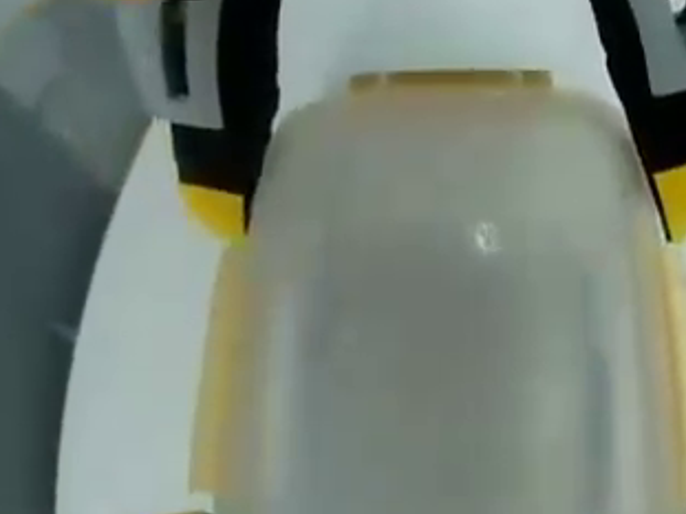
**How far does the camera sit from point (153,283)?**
about 21.8 centimetres

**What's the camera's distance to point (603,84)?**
about 20.9 centimetres

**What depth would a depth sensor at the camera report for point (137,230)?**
about 23.6 centimetres

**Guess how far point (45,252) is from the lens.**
about 24.0 centimetres

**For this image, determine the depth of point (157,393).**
about 19.2 centimetres

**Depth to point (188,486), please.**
about 16.8 centimetres

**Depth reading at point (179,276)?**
about 21.5 centimetres

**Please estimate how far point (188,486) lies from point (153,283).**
about 9.7 centimetres

